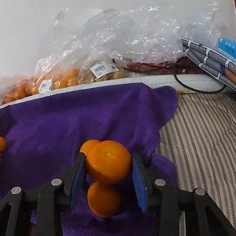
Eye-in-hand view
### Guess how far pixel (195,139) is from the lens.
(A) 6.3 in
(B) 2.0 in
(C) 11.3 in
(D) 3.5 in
(A)

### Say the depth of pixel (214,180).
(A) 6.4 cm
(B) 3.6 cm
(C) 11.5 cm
(C)

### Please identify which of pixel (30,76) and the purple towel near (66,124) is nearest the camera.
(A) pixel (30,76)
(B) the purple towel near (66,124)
(B)

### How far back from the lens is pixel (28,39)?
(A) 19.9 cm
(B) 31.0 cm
(B)

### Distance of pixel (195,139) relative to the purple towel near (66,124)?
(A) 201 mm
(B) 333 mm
(A)

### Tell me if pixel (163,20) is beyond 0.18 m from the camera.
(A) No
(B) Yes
(B)

